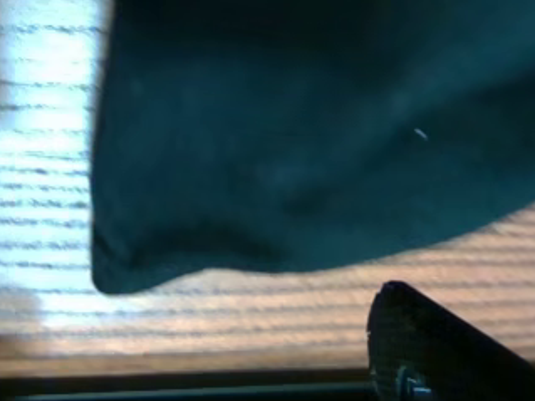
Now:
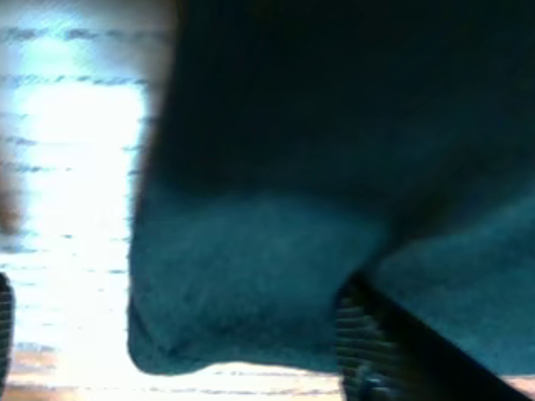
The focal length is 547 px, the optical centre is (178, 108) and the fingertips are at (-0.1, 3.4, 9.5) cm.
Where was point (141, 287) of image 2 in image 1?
[99, 206]
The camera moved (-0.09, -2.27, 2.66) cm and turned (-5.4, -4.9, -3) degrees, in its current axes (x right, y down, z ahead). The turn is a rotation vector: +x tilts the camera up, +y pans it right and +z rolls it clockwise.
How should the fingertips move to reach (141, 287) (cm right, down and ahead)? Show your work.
Same point in image 1: (99, 206)
Lens distortion: small
Corrected for the turn = (99, 206) rotated by (5.4, 4.9, 3) degrees = (143, 150)
Disparity in y = 150 - 287 = -137 px
Pixels from centre = 150 - 108 = 42 px
Depth = (focal length × move down - pixels from centre × move ahead) / disparity = (547 × (-2.27) - 42 × 2.66) / (-137) = (-1241.69 - 111.72) / (-137) = -1353.41 / (-137) = 9.9 cm
Right of the camera = (x - centre x) × depth / focal length = (141 - 178) × 9.9 / 547 = -0.7 cm
Down from the camera = (y - centre y) × depth / focal length = (287 - 108) × 9.9 / 547 = 3.2 cm
From the fingertips = (right, down, depth) - fingertips = (-0.7, 3.2, 9.9) - (-0.1, 3.4, 9.5) = (-0.6, -0.2, 0.4) cm
Is that point where the fingertips would close? yes
